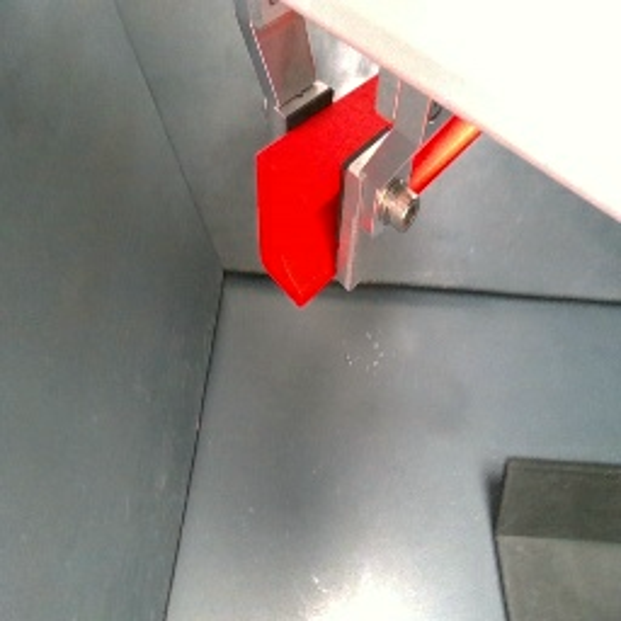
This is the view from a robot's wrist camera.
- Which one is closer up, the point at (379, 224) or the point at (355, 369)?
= point at (379, 224)
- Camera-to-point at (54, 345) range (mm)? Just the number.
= 206
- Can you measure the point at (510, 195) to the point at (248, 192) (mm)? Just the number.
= 218
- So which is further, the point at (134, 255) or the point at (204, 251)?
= point at (204, 251)
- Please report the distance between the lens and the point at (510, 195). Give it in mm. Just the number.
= 314
